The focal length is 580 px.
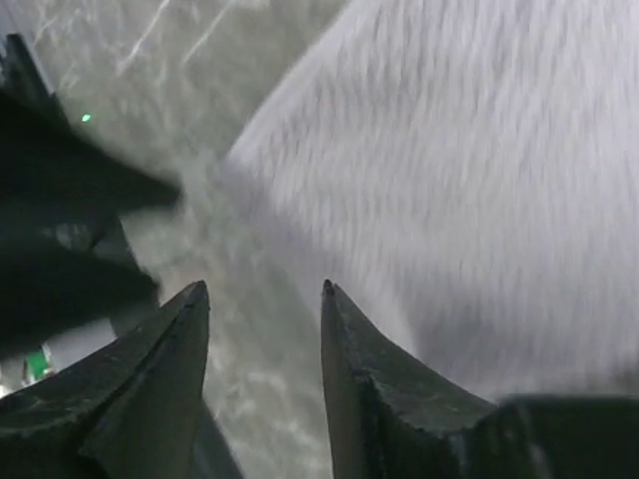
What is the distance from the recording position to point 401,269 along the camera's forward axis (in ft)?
0.689

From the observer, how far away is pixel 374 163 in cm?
19.9

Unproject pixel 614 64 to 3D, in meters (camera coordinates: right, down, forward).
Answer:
(0.067, -0.040, 0.135)

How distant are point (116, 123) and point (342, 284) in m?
0.223

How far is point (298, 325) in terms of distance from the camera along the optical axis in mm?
277

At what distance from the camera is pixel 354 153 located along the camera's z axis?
0.666 feet

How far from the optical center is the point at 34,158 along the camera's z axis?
176 mm

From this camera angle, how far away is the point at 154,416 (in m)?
0.090

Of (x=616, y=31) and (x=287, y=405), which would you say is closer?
(x=616, y=31)

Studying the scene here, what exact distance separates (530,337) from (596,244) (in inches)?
1.50

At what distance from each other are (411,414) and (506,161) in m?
0.110

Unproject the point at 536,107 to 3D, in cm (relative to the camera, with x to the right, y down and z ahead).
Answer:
(5.6, -3.4, 15.2)

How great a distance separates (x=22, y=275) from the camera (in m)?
0.190

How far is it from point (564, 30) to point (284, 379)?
0.218 m

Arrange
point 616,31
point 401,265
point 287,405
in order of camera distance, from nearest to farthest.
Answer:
point 616,31 → point 401,265 → point 287,405

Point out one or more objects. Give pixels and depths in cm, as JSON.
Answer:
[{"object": "towel", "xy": [509, 124], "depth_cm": 15.9}]

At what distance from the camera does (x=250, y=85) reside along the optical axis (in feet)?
0.811

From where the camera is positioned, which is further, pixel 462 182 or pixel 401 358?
pixel 462 182
